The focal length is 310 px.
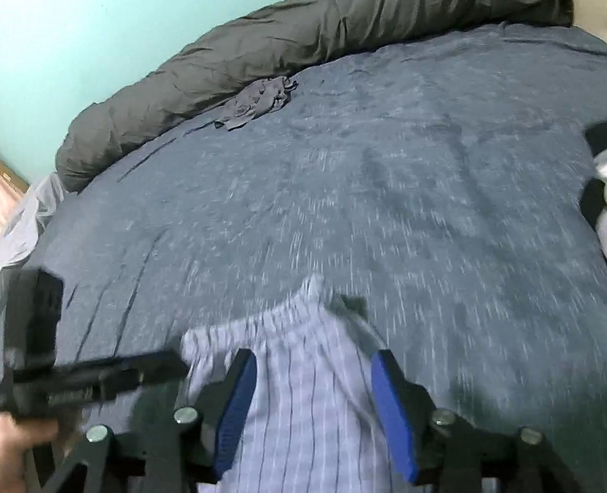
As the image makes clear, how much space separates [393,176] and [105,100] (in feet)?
4.278

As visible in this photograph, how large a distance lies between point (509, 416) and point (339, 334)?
0.410 feet

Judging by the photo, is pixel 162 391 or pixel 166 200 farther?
pixel 166 200

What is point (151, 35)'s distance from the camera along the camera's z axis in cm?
81.7

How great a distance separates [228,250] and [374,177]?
0.587 ft

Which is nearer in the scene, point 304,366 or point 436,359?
point 436,359

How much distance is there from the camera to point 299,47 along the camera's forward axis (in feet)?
1.971

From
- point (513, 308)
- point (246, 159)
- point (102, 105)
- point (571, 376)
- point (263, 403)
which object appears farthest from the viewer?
point (102, 105)

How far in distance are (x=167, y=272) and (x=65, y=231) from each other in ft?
2.425

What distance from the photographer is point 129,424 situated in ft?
0.818

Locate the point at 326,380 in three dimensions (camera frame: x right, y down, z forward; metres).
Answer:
(0.015, 0.088, 0.191)

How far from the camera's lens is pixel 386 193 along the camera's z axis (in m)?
0.291

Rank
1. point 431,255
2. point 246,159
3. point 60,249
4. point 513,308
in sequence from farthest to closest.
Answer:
1. point 60,249
2. point 246,159
3. point 431,255
4. point 513,308

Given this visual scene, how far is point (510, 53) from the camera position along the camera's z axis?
36.1 cm

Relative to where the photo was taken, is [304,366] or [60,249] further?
[60,249]

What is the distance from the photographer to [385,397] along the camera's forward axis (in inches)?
3.80

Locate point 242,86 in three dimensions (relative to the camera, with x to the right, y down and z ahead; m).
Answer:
(-0.152, -0.402, 0.693)

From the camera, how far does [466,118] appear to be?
312mm

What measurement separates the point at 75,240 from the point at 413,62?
0.894 meters

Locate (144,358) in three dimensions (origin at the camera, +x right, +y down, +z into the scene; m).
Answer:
(-0.127, 0.085, 0.211)

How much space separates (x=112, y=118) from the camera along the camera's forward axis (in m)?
0.826

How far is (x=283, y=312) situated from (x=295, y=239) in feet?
0.296

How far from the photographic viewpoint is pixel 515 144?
25.4cm
